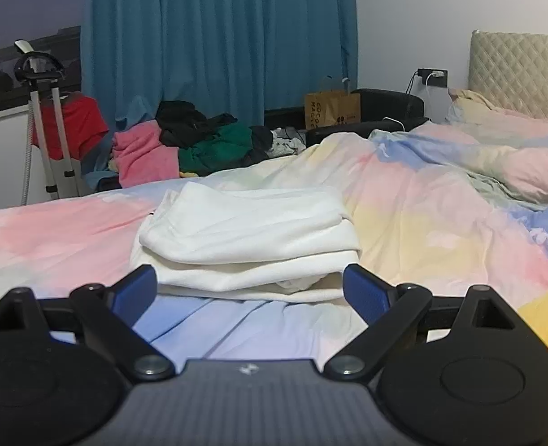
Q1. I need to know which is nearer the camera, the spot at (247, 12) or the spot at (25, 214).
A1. the spot at (25, 214)

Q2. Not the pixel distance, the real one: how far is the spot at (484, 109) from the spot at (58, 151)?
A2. approx. 1.9 m

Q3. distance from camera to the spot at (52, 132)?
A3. approx. 1.2 m

